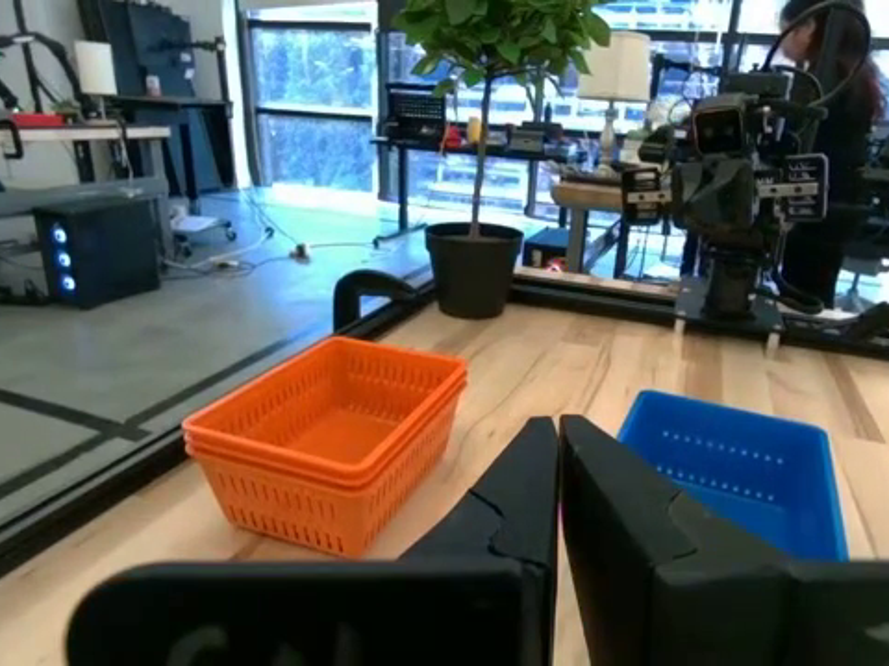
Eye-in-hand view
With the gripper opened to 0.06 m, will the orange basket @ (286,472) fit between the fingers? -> No
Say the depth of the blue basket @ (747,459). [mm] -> 377 mm
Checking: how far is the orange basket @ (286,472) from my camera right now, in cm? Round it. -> 31 cm
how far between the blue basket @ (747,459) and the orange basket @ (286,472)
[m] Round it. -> 0.28 m
